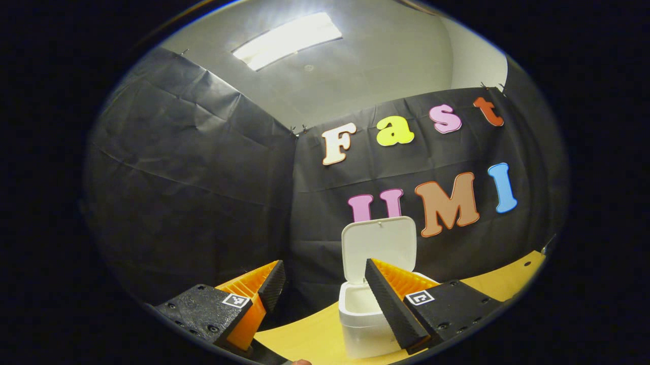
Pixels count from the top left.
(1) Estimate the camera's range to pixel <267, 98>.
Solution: Roughly 1.818 meters
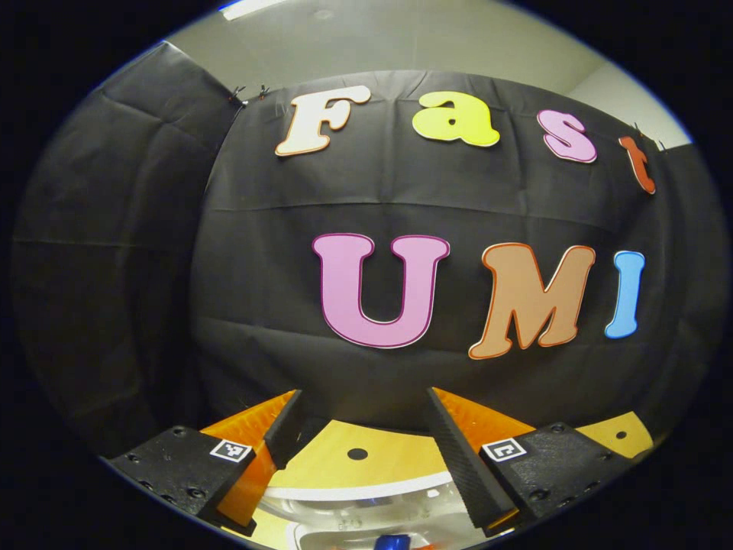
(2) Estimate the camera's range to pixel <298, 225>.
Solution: Roughly 0.557 meters
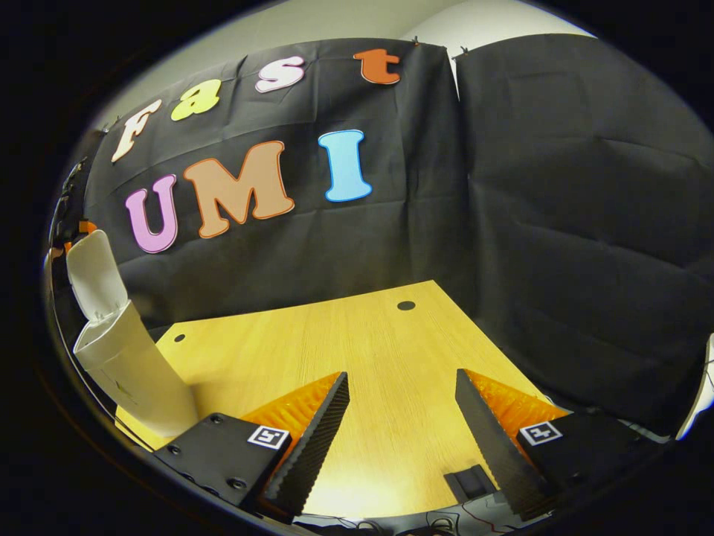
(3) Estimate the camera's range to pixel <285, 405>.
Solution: Roughly 0.103 meters
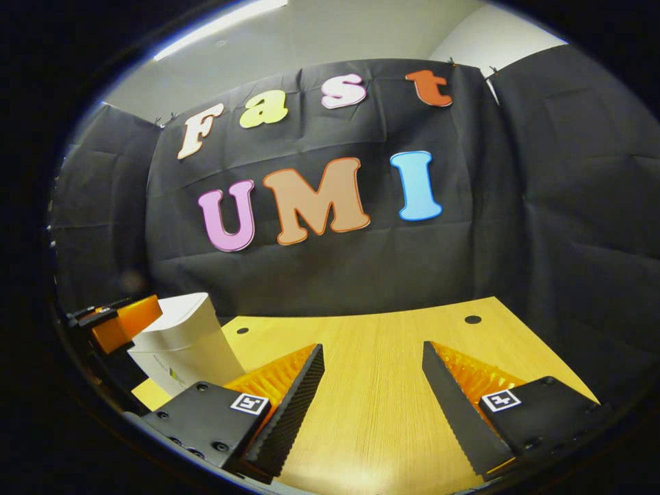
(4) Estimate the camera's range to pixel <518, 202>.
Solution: Roughly 0.736 meters
